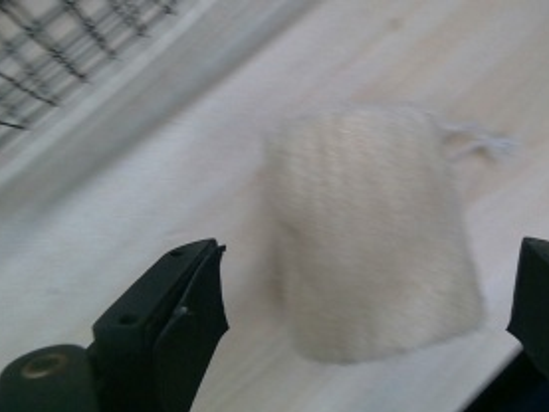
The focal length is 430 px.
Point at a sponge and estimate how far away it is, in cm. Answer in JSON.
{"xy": [367, 232], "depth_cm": 12.3}
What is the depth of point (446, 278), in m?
0.127
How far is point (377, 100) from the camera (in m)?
0.183
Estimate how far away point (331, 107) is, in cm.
17.9
